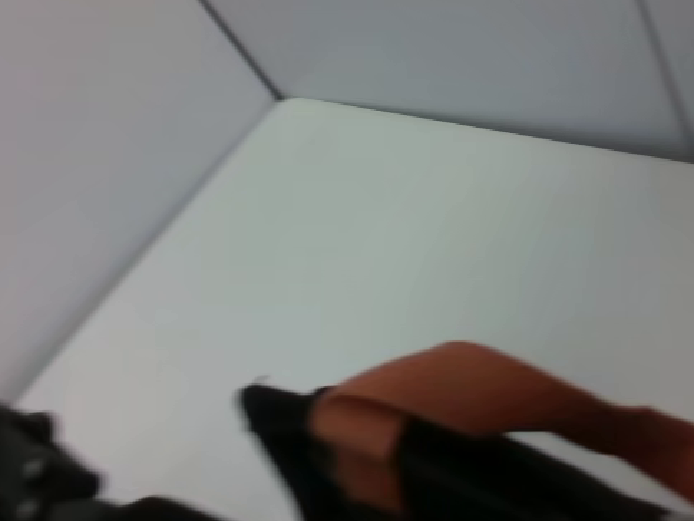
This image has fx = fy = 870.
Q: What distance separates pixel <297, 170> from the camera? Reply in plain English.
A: Approximately 720 millimetres.
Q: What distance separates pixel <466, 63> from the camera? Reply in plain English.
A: Approximately 577 millimetres.
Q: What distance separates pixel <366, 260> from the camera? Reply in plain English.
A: Approximately 601 millimetres.
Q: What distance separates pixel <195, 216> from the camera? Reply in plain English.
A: Approximately 755 millimetres.
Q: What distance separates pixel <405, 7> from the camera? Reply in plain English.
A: Approximately 566 millimetres.
